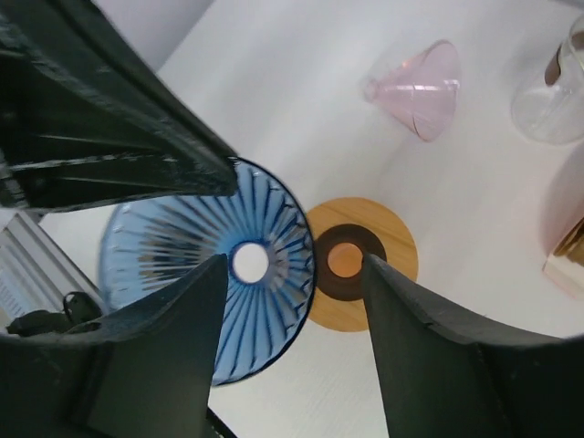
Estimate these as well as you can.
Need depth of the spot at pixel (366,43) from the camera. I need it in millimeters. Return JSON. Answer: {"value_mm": 528}
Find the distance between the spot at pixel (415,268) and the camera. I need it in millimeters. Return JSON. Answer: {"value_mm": 302}
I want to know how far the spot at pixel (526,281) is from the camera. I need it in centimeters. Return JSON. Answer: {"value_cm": 39.9}
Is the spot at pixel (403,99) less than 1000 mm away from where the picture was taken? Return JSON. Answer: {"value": true}
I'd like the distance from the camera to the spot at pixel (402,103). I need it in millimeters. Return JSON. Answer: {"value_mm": 490}
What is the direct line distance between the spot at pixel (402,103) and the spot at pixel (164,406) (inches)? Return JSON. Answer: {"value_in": 19.4}
